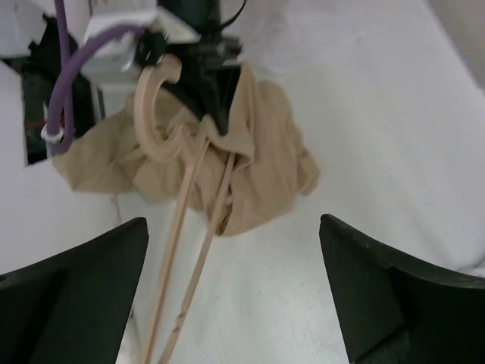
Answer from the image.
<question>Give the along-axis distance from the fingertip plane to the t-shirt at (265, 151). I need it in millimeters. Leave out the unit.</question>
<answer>234</answer>
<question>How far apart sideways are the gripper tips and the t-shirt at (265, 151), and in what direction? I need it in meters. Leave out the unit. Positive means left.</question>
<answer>-0.038</answer>
